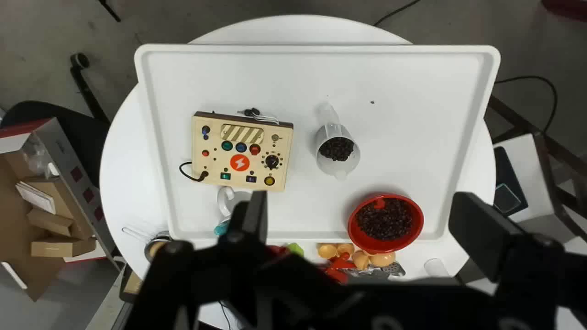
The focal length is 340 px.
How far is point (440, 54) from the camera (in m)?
0.61
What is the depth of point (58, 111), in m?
1.02
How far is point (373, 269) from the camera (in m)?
0.87
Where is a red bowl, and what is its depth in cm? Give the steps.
Position in the image: (376, 246)
Edges: (349, 235), (421, 211)
Apparent size = √((421 - 349)² + (235 - 211)²) = 76 px
Physical size ≈ 16.9 cm
Depth = focal length · physical size / apparent size = 340 · 16.9 / 76 = 75.6 cm
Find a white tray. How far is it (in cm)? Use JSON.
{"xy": [427, 83], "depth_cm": 64.0}
